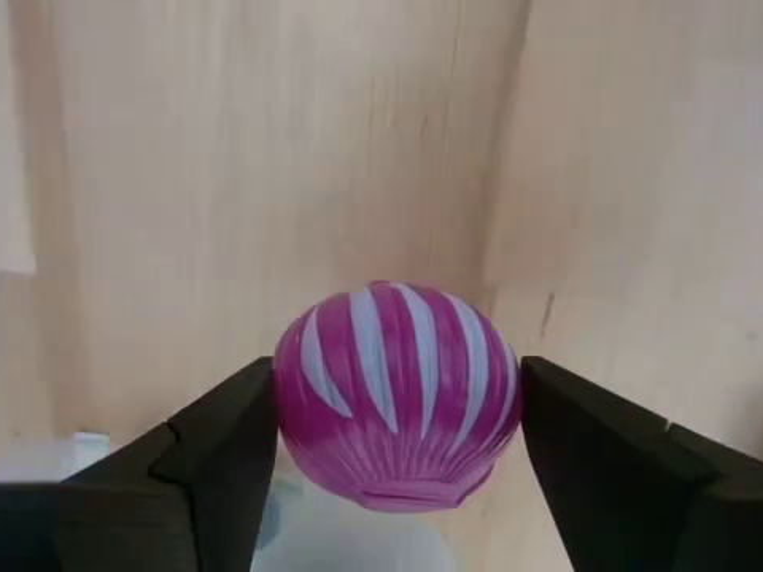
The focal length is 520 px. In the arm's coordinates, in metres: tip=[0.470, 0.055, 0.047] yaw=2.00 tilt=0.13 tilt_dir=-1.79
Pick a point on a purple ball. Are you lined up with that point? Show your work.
Purple ball: at (398, 390)
Spot straight below the gripper: (409, 378)
Error right in the image ≈ -0.002 m
Error up in the image ≈ 0.008 m (as if seen from straight overhead; perspective puts the point's pixel below the landing spot)
Image right, in the arm's axes = (cos(yaw), sin(yaw)) = (cos(2.00), sin(2.00)) = (-0.416, 0.909)
Image up, in the arm's axes = (-sin(yaw), cos(yaw)) = (-0.909, -0.416)
Move = error right * image right + error up * image up = -0.002 * (-0.416, 0.909) + 0.008 * (-0.909, -0.416) = (-0.006, -0.005) m
Goal = tip + move = (0.470, 0.055) + (-0.006, -0.005) = (0.464, 0.050) m
Length of the move = sqrt((-0.006)^2 + (-0.005)^2) = 0.008 m
Lined up (within 0.02 m)? 0.008 < 0.02, so yes
